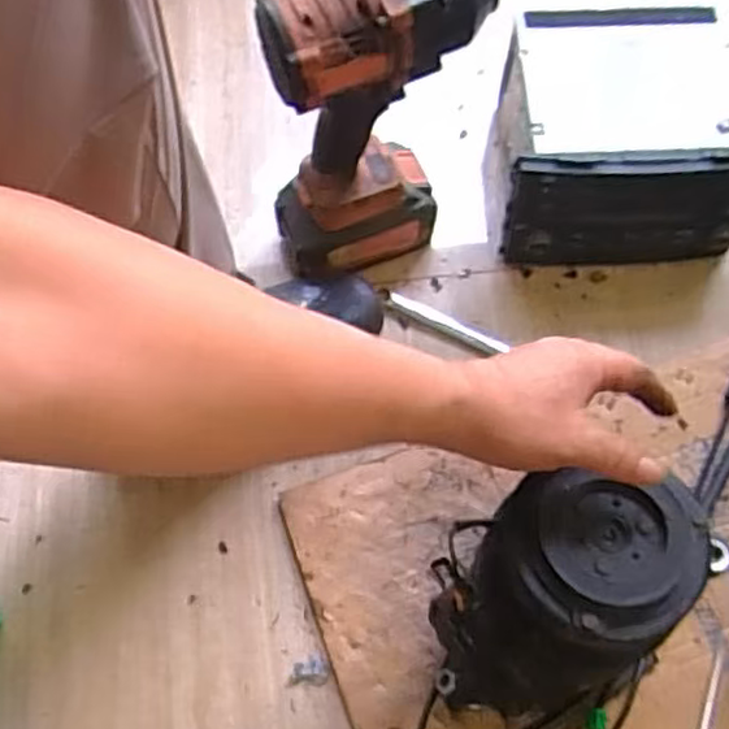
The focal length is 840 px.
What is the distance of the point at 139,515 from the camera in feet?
2.214

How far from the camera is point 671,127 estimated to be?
2.492ft

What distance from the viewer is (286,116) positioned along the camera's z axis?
2.623 ft

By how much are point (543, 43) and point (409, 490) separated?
40.5 centimetres

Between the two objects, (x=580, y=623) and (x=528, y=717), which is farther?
(x=528, y=717)

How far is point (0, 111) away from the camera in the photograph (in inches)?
12.80

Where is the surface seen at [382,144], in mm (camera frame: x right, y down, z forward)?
(15, -180, 701)

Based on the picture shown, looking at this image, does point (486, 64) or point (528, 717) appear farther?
point (486, 64)

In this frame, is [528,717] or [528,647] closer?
[528,647]

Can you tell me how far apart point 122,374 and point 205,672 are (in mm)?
399

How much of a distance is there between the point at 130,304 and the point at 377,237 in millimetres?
423

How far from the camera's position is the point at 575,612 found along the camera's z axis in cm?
43.6

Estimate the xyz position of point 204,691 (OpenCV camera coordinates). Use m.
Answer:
(-0.121, 0.247, 0.621)

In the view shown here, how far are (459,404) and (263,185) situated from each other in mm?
520

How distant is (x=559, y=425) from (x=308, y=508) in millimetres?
299

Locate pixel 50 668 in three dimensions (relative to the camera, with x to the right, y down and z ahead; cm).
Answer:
(-24.0, 23.2, 62.7)

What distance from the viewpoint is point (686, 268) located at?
77.5 centimetres

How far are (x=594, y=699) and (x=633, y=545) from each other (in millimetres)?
213

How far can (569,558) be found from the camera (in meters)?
0.444

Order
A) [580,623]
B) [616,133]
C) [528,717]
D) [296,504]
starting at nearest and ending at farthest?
[580,623]
[528,717]
[296,504]
[616,133]

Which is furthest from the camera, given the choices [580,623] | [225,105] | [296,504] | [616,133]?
[225,105]

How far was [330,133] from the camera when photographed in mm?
634

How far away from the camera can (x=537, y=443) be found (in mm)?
416
